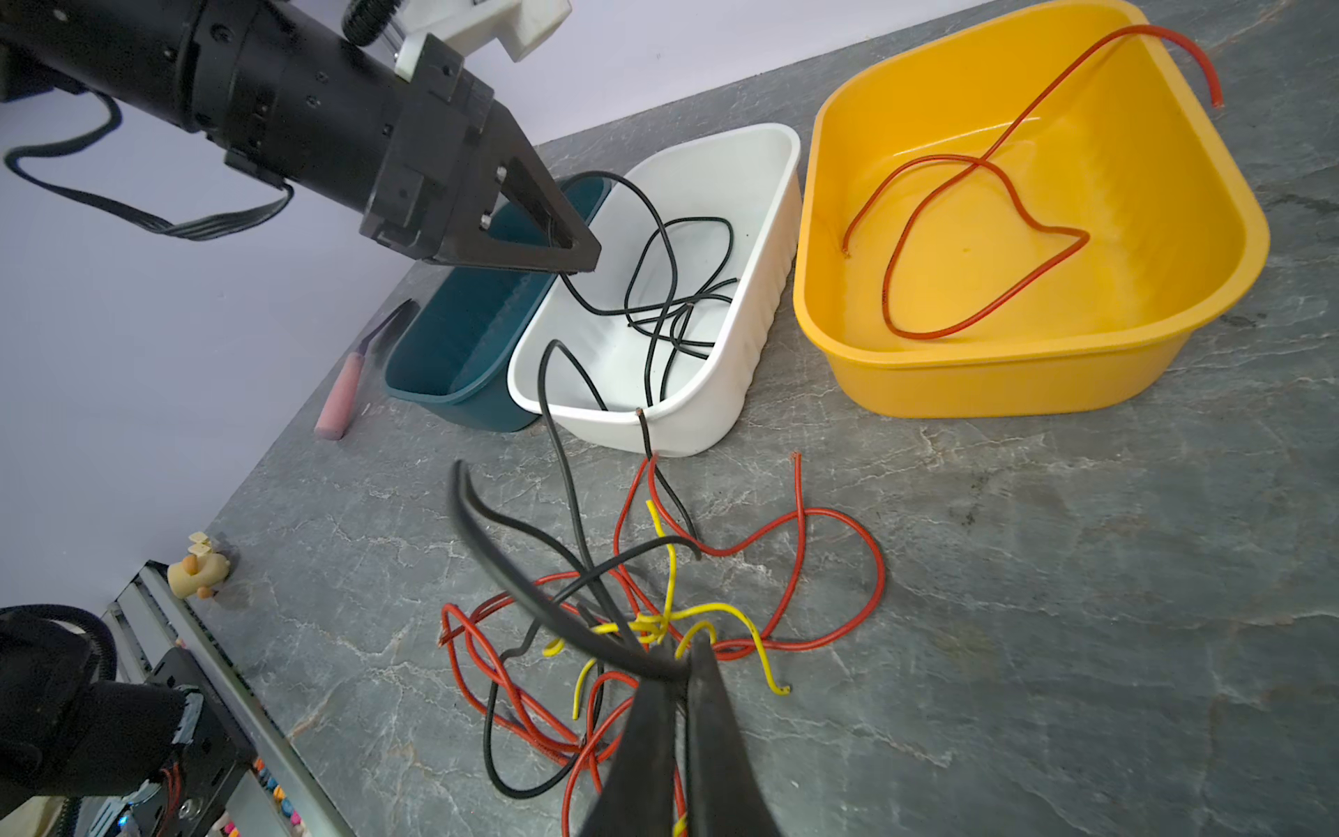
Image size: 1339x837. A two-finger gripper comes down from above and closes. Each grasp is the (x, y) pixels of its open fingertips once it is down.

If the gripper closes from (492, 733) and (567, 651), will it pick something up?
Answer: Yes

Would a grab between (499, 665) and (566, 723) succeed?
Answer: No

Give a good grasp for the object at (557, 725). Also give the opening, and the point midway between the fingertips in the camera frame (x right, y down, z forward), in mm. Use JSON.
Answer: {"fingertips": [[445, 704], [526, 611]], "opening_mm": 61, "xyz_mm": [-106, 132, 259]}

